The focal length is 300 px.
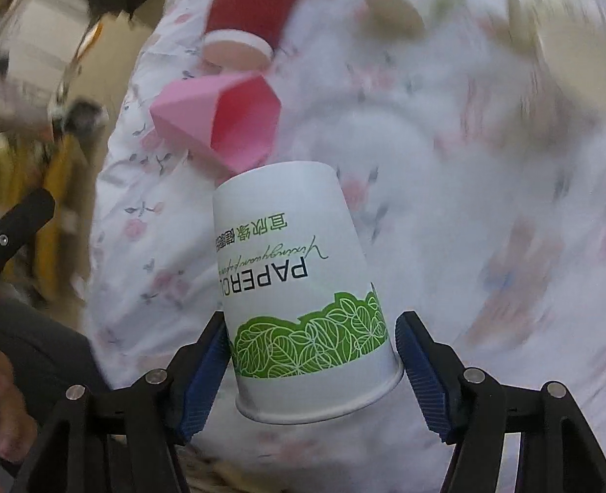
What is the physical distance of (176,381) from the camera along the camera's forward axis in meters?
0.074

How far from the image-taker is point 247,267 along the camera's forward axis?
9.9 cm

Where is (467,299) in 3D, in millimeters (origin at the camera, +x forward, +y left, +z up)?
(159, -98, -32)

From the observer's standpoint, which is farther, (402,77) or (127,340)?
(127,340)

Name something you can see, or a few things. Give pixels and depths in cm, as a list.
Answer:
- floral sheet (523, 256): 14.8 cm
- white cup (298, 291): 9.3 cm

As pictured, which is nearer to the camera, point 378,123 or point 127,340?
point 378,123

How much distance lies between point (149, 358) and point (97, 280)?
3.44 inches

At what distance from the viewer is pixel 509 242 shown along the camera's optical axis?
15.3cm

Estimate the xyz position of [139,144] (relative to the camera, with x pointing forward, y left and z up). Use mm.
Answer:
(243, 155, 95)

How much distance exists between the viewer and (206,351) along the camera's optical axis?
0.089 metres

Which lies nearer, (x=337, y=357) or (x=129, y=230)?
(x=337, y=357)

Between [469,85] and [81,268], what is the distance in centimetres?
153.4

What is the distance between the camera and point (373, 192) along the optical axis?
0.190 meters

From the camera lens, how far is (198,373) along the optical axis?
0.079 meters

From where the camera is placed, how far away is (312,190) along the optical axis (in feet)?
0.343

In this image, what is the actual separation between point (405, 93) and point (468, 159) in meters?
0.065

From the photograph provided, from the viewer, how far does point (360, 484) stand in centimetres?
15.8

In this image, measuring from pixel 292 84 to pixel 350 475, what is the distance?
289 millimetres
